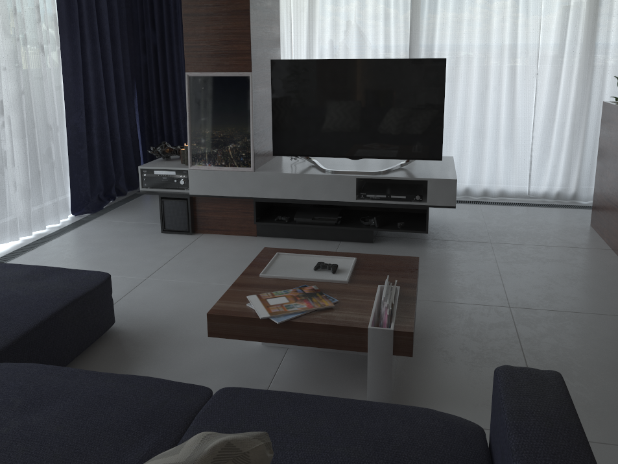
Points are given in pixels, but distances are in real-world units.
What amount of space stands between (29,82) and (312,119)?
2.12 metres

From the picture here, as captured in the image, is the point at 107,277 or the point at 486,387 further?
the point at 107,277

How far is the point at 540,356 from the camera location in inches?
103

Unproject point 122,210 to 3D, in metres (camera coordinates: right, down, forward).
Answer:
(-1.64, -0.19, 5.03)

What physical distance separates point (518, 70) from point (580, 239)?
5.48 ft

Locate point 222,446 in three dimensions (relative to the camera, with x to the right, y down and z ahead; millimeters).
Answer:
(-156, 386, 1076)

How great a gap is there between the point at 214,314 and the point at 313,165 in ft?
7.24

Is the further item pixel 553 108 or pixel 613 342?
pixel 553 108

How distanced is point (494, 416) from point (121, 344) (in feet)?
5.96

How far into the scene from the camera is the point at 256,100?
13.4 ft

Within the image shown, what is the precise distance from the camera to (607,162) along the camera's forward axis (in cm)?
406

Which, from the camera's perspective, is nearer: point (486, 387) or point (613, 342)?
point (486, 387)

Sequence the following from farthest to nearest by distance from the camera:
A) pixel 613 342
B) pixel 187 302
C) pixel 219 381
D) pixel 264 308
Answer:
pixel 187 302
pixel 613 342
pixel 219 381
pixel 264 308

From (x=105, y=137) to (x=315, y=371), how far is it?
351 centimetres

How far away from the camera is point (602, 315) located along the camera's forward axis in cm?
300

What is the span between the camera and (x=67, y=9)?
4.50 meters

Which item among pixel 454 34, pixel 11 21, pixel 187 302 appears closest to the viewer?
pixel 187 302

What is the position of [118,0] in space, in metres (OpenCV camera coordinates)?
(-1.79, -2.17, 5.22)

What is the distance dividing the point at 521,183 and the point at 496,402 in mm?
4034

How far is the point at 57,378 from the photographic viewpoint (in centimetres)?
193

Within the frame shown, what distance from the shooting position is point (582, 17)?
15.5 feet

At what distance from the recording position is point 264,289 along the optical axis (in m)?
2.51

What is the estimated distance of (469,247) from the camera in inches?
158
